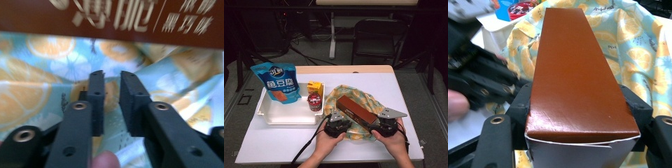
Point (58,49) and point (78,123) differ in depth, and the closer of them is point (78,123).
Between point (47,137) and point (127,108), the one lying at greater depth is point (127,108).
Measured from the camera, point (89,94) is 3.1in away.
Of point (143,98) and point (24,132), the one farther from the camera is point (143,98).
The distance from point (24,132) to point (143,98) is 2.2in.
